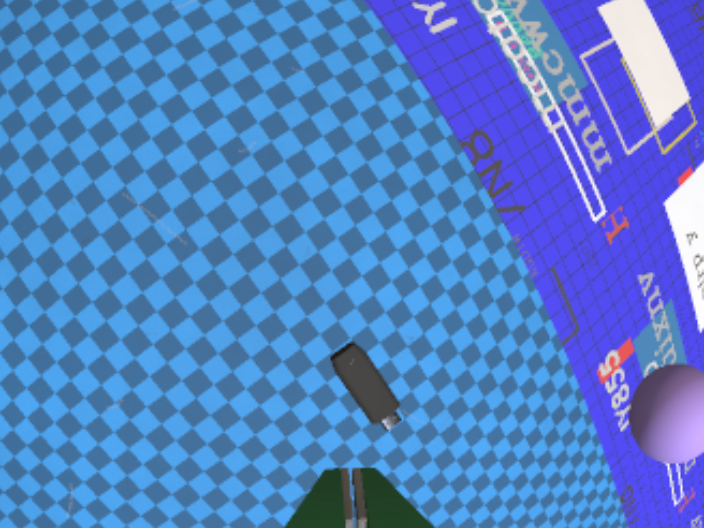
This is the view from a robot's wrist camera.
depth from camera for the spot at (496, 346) Depth: 211 millimeters.
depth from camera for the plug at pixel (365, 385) Depth: 186 millimeters.
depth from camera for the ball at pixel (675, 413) Depth: 201 millimeters.
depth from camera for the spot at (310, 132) Depth: 181 millimeters.
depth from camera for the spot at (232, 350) Depth: 178 millimeters.
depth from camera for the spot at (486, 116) Depth: 205 millimeters.
